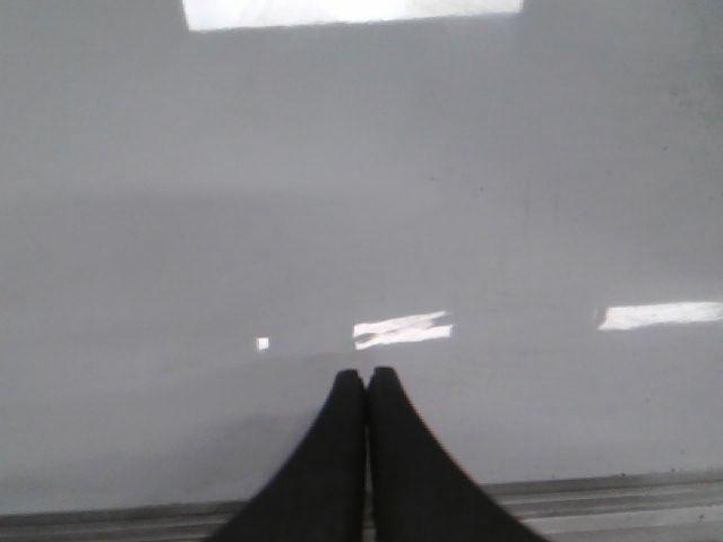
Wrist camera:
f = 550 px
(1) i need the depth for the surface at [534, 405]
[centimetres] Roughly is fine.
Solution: 16
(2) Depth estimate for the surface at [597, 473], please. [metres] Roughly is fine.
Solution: 0.16
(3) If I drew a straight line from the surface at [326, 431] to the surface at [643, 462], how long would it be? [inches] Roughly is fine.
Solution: 5
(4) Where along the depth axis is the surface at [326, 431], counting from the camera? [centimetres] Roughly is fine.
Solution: 9
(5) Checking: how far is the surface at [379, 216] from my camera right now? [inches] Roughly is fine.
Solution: 6
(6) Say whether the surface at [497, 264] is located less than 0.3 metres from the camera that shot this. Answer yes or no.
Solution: Yes.
